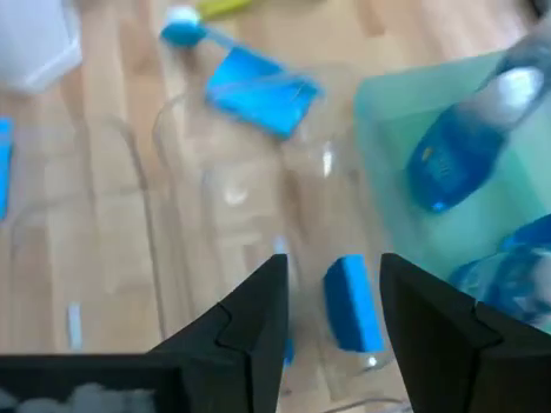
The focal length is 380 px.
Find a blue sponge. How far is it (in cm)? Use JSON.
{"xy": [351, 315], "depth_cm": 26.2}
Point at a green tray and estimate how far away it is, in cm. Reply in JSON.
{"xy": [548, 180], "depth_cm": 39.6}
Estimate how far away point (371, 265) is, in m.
0.36
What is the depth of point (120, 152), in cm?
39.4
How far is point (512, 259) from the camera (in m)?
0.26
